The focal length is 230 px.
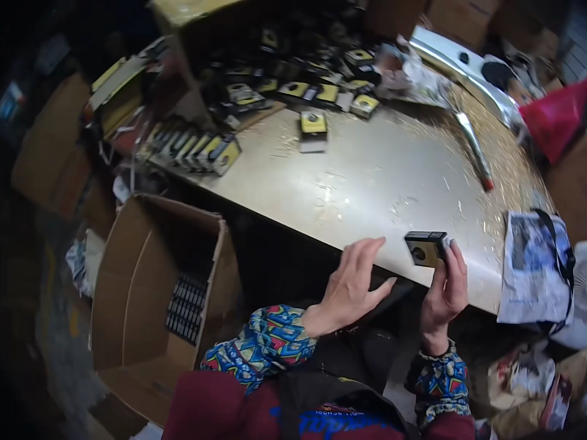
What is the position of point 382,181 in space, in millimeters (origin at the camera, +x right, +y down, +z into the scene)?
(176, -79, 422)

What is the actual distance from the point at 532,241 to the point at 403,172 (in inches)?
15.69

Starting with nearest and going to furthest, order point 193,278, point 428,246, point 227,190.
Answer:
point 428,246
point 227,190
point 193,278

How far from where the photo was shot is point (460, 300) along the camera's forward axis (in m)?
0.226

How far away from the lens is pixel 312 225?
0.397 metres

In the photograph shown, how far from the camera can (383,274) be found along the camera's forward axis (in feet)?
1.232

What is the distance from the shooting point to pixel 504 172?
413mm

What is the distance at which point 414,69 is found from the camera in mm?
405

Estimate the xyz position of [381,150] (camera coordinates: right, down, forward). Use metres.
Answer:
(0.188, -0.152, 0.445)

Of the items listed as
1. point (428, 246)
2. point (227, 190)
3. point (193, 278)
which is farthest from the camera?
point (193, 278)

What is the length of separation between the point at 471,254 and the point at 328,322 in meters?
0.337

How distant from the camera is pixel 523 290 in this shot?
285 mm

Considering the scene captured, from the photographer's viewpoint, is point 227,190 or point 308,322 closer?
point 308,322

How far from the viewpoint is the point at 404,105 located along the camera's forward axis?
468mm

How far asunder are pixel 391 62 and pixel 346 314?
0.642 m

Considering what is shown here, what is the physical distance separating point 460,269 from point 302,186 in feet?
1.008

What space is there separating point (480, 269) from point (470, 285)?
4.5cm

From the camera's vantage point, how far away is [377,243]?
1.004 feet

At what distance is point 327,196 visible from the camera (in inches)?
16.35

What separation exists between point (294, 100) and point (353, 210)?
0.294 metres

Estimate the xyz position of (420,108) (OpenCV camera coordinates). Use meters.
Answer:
(0.317, -0.293, 0.460)
